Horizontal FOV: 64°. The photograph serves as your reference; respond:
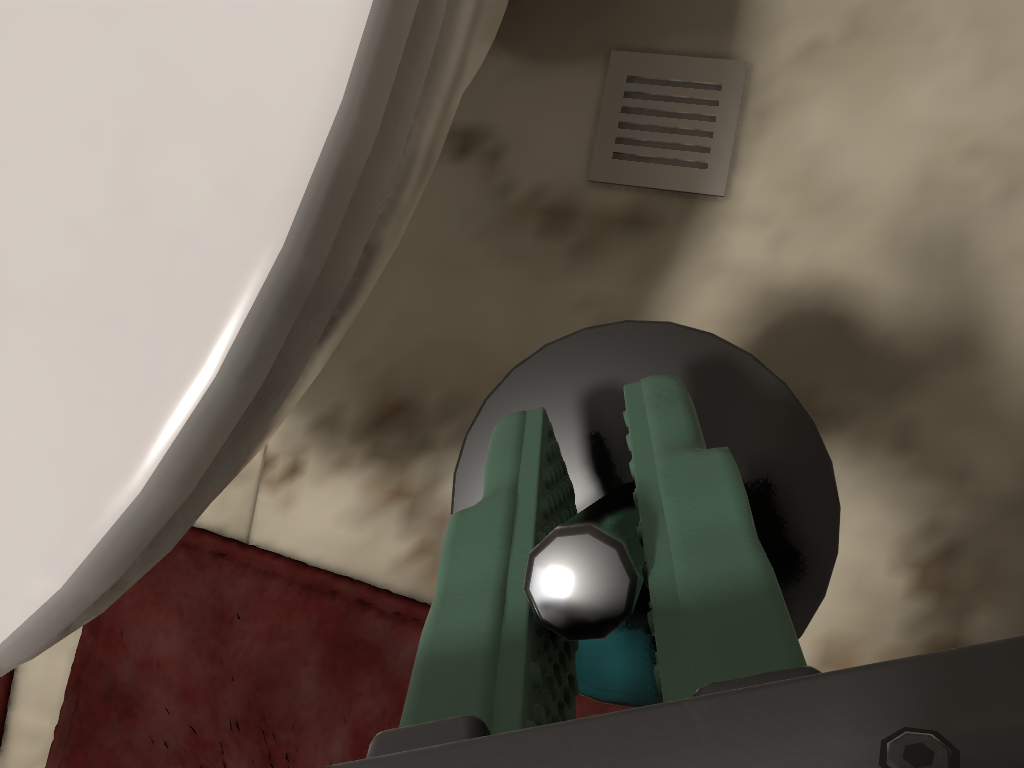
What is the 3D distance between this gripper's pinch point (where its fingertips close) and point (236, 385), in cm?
8.2

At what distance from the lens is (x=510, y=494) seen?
0.123 m

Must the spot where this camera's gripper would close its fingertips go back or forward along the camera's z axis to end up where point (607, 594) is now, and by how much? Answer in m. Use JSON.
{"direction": "back", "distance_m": 0.058}

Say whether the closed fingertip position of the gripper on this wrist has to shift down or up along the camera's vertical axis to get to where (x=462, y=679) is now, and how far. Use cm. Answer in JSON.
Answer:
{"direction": "down", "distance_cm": 2.2}

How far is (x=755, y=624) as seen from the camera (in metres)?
0.084

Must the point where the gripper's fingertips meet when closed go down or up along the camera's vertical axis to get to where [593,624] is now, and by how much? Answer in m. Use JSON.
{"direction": "down", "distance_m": 0.017}

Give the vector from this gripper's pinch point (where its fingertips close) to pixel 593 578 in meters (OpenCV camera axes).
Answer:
(-0.007, 0.012, -0.058)

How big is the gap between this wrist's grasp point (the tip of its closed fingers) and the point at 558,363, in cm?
4.3

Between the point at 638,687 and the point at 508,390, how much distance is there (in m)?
0.073

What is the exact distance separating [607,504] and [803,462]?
2.85 inches

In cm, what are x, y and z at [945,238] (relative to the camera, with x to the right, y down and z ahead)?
(29.6, -9.9, 55.9)

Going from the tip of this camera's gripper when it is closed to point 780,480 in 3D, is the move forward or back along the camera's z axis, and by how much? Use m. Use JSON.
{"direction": "forward", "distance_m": 0.028}

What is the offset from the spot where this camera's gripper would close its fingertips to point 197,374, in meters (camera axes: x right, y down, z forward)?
(-0.082, -0.012, 0.021)

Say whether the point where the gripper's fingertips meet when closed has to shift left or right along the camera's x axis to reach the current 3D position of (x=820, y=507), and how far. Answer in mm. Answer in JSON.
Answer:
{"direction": "right", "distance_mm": 51}

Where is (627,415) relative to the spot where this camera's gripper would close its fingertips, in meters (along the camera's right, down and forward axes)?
(0.003, -0.005, -0.016)

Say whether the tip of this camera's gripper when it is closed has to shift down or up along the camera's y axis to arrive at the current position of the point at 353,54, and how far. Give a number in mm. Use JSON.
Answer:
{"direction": "up", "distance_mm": 79}

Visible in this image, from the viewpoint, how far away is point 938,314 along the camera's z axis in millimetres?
557

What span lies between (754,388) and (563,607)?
0.103 meters

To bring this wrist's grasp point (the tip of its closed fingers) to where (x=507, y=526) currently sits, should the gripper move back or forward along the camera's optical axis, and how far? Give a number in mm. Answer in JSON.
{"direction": "back", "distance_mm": 36}

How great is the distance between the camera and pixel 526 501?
0.121 metres
